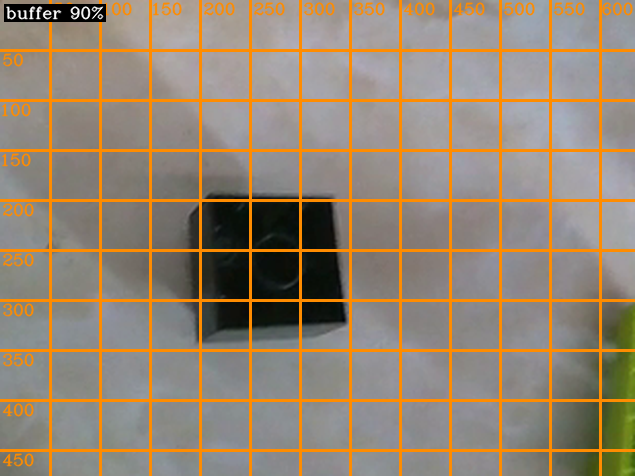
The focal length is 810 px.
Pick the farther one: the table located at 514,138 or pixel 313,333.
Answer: table located at 514,138
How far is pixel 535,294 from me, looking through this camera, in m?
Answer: 0.245
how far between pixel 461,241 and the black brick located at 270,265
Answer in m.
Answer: 0.073
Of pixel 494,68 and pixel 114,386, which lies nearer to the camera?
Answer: pixel 114,386
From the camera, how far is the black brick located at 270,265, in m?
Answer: 0.189
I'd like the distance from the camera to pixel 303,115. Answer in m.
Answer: 0.229
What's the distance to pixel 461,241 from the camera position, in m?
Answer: 0.239
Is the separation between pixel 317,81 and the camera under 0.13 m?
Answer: No
